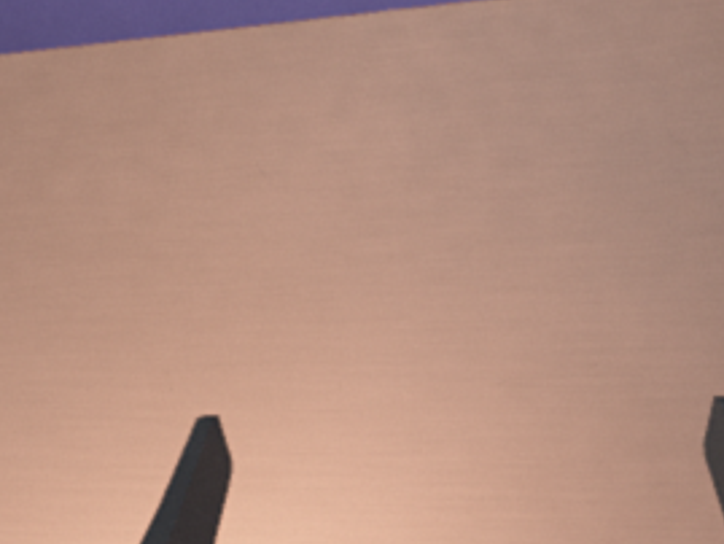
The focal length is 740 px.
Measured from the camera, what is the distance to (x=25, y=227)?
313 millimetres

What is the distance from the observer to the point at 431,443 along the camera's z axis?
0.804 ft

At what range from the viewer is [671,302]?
0.227 m

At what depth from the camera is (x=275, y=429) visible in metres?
0.264

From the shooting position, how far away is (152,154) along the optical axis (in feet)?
0.987

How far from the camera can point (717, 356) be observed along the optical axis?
0.220 m

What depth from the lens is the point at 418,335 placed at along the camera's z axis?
0.253 meters

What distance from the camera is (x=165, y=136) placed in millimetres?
300

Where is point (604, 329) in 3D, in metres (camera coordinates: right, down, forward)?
(0.077, 0.019, 0.233)

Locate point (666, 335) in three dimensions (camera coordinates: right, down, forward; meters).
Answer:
(0.095, 0.020, 0.226)

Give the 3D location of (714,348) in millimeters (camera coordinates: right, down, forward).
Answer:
(108, 24, 221)

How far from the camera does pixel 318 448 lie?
25.7 centimetres

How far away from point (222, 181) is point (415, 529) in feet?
0.464
